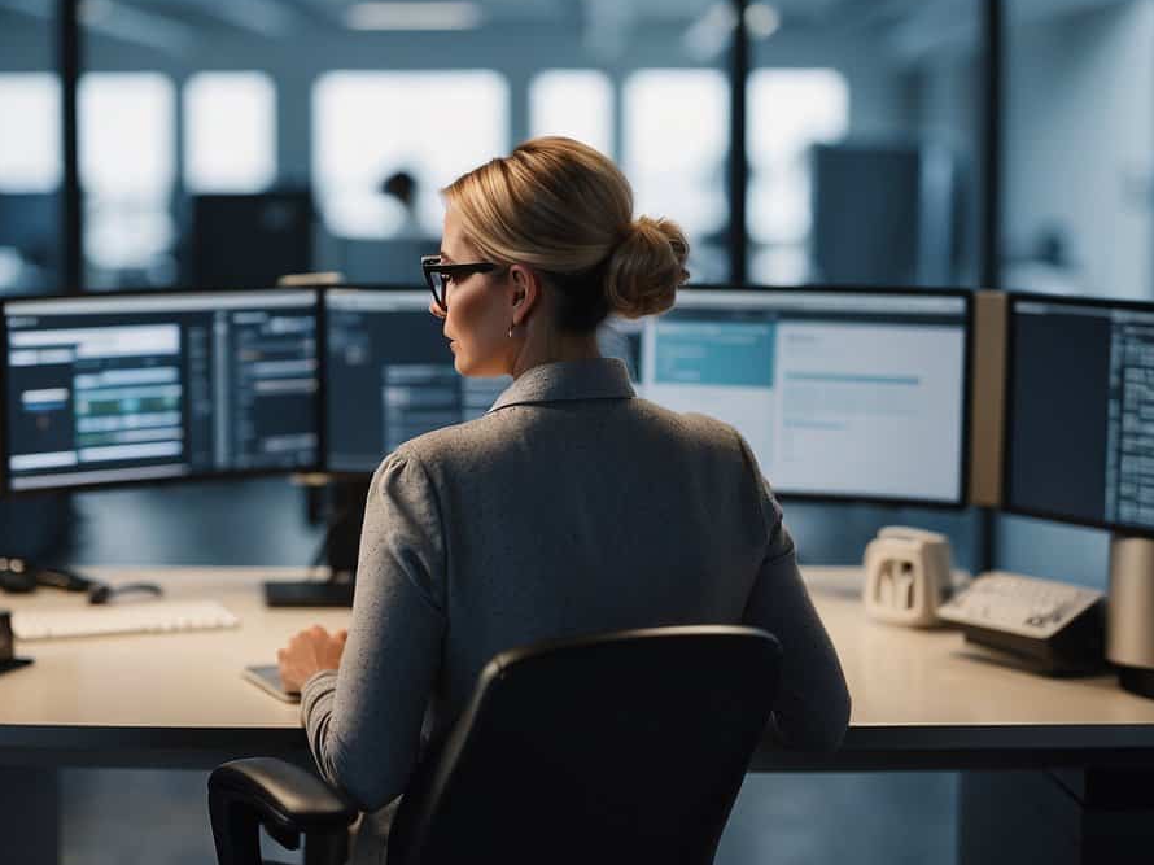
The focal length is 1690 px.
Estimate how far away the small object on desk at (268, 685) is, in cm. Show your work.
Edges: (246, 666), (299, 700)
Real size across the line of sight ≈ 8.9 cm
Size in the image = √((299 - 246)² + (700 - 666)²) = 63 px
Distance = focal length × real size / size in the image = 1690 × 8.9 / 63 = 238.7 cm
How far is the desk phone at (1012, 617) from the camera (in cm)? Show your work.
Edges: (939, 608), (1105, 639)
Real size across the line of sight ≈ 25.0 cm
Size in the image = √((1105 - 939)² + (639 - 608)²) = 169 px
Distance = focal length × real size / size in the image = 1690 × 25.0 / 169 = 250.0 cm
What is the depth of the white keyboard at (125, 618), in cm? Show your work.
Edges: (12, 626), (233, 613)
Real size across the line of sight ≈ 36.5 cm
Size in the image = √((233 - 12)² + (626 - 613)²) = 221 px
Distance = focal length × real size / size in the image = 1690 × 36.5 / 221 = 279.1 cm
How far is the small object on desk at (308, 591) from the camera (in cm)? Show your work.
Edges: (263, 593), (353, 593)
Real size across the line of sight ≈ 15.7 cm
Size in the image = 353 - 263 = 90 px
Distance = focal length × real size / size in the image = 1690 × 15.7 / 90 = 294.8 cm
